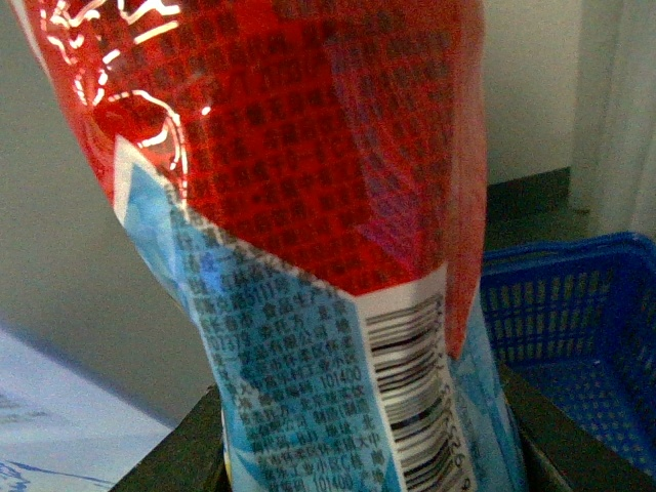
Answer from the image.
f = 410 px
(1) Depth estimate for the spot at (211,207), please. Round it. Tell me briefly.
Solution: 6 centimetres.
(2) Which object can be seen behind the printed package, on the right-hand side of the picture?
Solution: A blue plastic basket
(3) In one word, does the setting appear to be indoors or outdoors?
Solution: Indoors
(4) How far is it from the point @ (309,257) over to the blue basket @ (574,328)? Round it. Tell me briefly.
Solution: About 63 centimetres apart.
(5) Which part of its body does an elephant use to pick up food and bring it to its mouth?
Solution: An elephant uses its trunk.
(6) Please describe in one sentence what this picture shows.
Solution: A shiny red and light blue plastic package with printed Chinese text and a barcode is seen close to the camera, with a blue plastic basket in the background.
